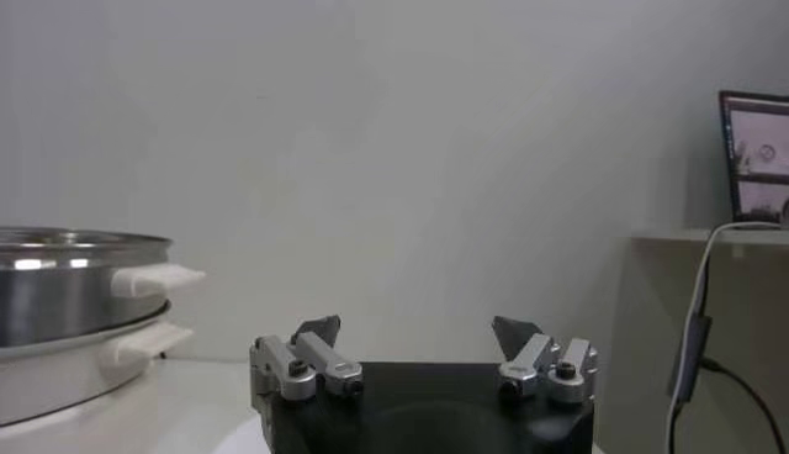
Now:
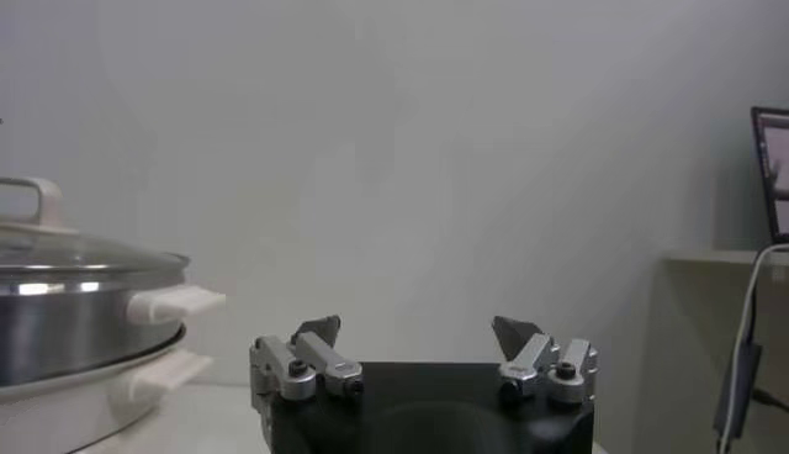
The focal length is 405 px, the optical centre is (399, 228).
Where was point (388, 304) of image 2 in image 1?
[369, 284]
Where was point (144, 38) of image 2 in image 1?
[131, 34]
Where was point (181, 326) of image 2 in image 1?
[167, 301]
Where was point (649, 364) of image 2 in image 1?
[618, 339]
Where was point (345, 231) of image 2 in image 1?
[327, 216]
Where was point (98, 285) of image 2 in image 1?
[86, 262]
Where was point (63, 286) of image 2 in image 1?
[55, 263]
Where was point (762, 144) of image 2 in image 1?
[728, 127]
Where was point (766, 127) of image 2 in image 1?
[732, 110]
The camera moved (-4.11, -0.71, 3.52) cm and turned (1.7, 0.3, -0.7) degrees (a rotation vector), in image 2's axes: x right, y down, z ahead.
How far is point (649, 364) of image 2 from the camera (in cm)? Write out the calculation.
In image 1: (618, 339)
Lens distortion: small
Without the rotation = (618, 339) rotated by (-1.7, -0.3, 0.7) degrees = (616, 354)
Disparity in x = 616 - 649 = -33 px
Pixels from centre = 616 - 399 = 217 px
Depth = (focal length * move right - pixels from centre * move ahead) / disparity = (405 * (-4.11) - 217 * 3.52) / (-33) = (-1664.55 - 763.84) / (-33) = -2428.39 / (-33) = 73.6 cm
